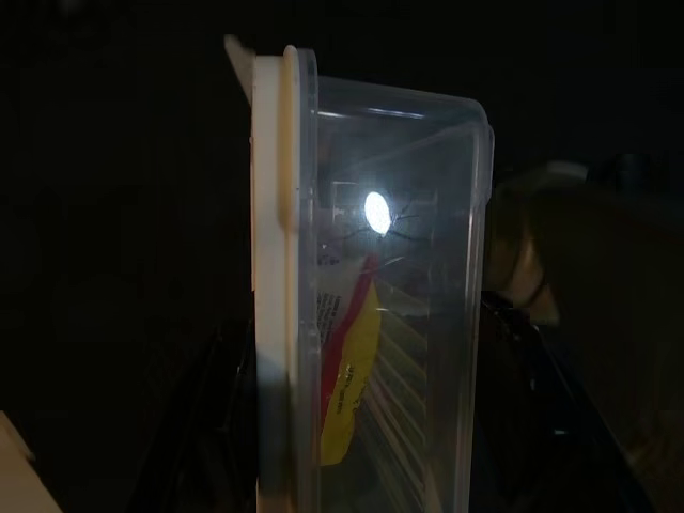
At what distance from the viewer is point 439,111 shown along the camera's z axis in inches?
3.84

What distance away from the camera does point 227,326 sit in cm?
8.6

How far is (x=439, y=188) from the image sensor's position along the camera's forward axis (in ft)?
0.33

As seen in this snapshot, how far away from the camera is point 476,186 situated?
0.10m

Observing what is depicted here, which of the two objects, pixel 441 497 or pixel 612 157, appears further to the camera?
pixel 612 157

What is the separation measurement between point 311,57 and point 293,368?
0.192 ft

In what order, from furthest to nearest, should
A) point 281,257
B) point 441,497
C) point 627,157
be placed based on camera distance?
1. point 627,157
2. point 441,497
3. point 281,257

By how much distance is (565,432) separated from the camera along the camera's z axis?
0.215ft

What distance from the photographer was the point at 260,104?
0.08 meters

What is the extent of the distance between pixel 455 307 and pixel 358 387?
0.115 ft

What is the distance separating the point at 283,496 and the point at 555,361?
0.06 meters

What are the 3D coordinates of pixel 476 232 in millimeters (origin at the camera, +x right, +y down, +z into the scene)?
(29, -5, 97)

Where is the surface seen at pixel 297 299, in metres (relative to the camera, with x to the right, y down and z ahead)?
(-0.009, 0.008, 0.079)

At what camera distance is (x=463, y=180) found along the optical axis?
9.9 centimetres

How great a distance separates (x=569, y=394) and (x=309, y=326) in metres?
0.04

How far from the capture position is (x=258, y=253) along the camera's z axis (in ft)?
0.26

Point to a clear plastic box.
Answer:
(374,300)

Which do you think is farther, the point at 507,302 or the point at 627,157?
the point at 627,157
